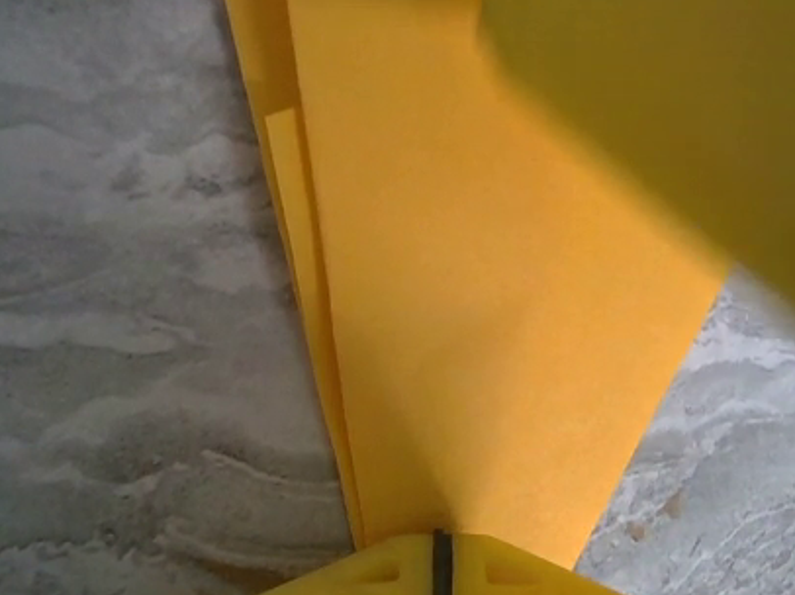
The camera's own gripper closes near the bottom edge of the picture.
The in-plane displacement between the gripper axis and the creased orange sheet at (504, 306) amounts to 0.01m right and 0.03m up.
